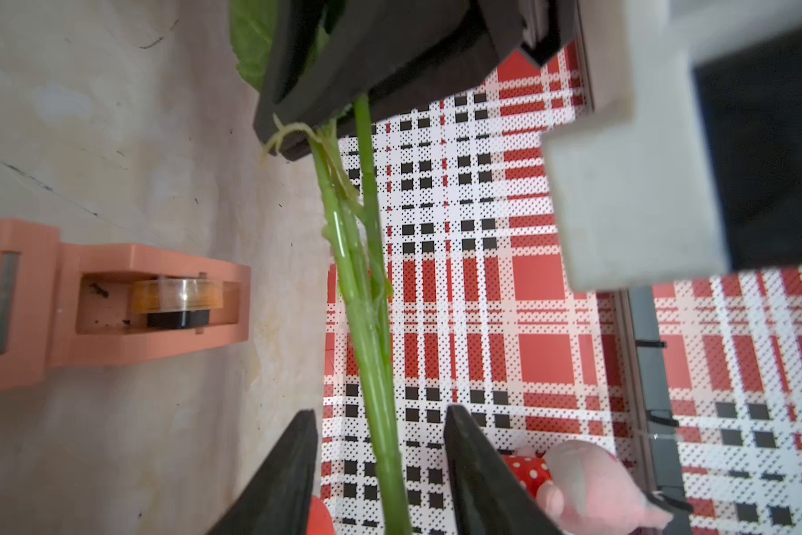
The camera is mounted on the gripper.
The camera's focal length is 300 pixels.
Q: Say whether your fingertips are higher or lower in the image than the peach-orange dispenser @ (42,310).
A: lower
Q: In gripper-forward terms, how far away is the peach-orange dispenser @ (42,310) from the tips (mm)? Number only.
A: 11
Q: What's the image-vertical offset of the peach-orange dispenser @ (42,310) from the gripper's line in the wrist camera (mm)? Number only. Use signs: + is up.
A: +36
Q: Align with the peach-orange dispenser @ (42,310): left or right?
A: left
